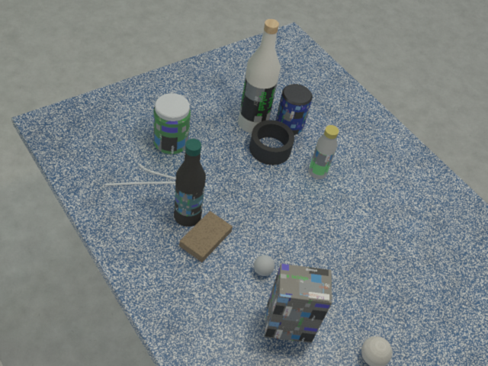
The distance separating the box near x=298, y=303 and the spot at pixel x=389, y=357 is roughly 22 cm.
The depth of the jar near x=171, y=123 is 130 cm.
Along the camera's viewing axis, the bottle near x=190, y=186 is 116 cm out.
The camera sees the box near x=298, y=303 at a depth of 102 cm.
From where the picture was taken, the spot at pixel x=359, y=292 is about 122 cm away.
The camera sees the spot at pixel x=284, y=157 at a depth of 140 cm.
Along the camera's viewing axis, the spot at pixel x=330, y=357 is 112 cm out.
